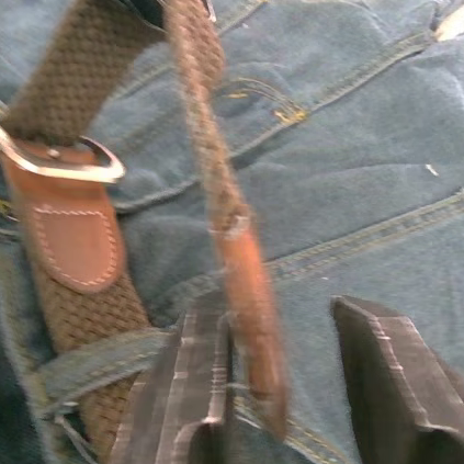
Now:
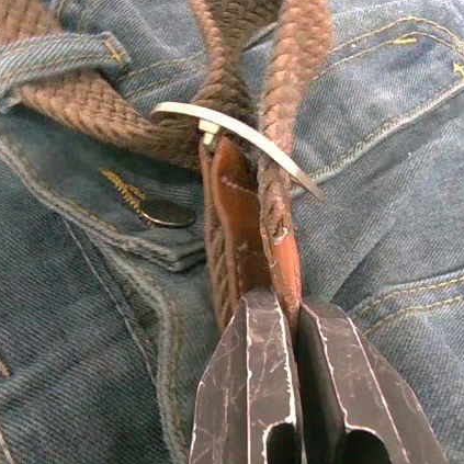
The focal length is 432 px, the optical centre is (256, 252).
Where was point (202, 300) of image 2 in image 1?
moved
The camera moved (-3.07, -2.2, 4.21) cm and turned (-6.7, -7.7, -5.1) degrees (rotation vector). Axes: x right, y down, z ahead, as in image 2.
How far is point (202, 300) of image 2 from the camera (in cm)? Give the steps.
Same point in image 1: it moved, so can't triangulate
Estimated depth ~ 11.4 cm
